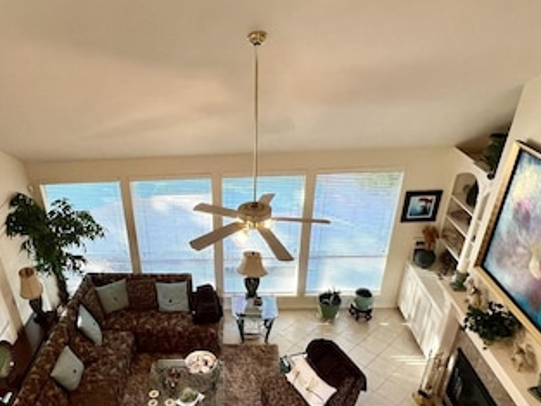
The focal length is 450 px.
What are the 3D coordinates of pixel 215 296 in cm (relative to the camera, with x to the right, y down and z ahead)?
(-80, 133, 609)

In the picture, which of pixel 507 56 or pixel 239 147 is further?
pixel 239 147

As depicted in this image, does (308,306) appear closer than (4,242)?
No

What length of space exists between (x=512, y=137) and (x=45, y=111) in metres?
4.36

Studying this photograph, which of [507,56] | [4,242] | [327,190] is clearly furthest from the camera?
[327,190]

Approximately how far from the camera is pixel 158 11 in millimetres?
2899

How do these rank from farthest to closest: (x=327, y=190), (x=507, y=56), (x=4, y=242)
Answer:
(x=327, y=190), (x=4, y=242), (x=507, y=56)

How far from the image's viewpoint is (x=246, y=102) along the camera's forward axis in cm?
443

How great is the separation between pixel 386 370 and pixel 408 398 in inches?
18.9

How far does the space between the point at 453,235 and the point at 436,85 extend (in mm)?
2758

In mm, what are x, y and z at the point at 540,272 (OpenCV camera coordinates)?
(2055, 588, 3866)

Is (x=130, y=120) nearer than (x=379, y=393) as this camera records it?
Yes

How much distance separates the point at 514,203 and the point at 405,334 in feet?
9.53

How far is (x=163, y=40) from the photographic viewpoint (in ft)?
10.5

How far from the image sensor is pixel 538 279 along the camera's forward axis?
12.7 ft

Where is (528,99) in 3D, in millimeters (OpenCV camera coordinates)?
(2108, -814, 4405)

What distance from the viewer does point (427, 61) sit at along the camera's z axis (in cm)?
393

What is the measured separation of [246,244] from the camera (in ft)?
22.4

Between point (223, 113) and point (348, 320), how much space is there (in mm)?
3786

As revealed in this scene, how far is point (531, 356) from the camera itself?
393 cm

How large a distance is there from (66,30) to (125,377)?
3899mm

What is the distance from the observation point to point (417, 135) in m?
5.88

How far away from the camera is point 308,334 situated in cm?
648
